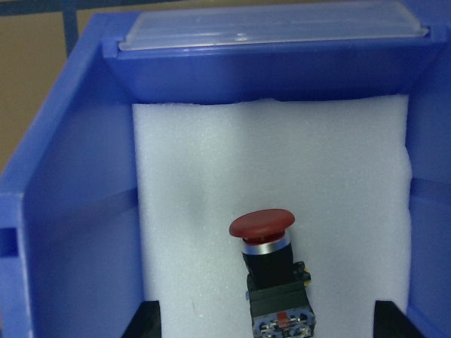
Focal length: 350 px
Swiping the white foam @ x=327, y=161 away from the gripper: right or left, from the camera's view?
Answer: right
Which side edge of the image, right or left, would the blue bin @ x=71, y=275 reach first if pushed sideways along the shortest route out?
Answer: left
